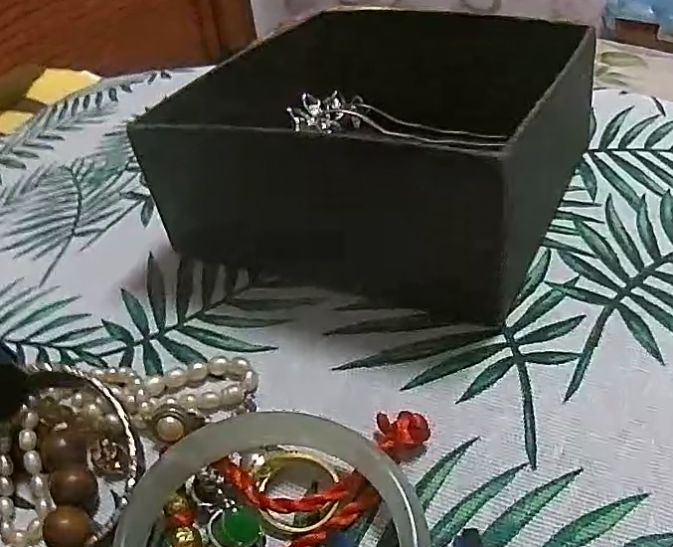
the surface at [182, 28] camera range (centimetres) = 126.3
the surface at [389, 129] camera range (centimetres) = 28.0
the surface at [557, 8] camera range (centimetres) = 182.9
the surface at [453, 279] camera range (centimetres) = 16.7
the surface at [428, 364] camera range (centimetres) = 16.6
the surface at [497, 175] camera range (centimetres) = 13.9
